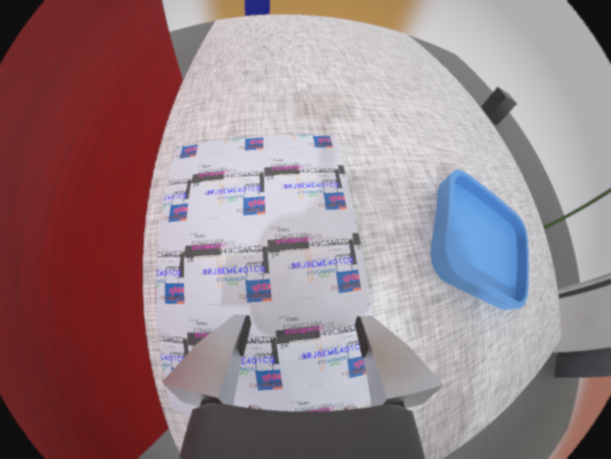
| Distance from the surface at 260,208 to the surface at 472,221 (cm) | 23 centimetres |
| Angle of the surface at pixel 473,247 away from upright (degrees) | 90° |
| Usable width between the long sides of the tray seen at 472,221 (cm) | 12 centimetres |
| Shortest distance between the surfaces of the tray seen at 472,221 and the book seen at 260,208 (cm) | 8 centimetres |
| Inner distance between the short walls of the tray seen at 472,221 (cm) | 15 centimetres |
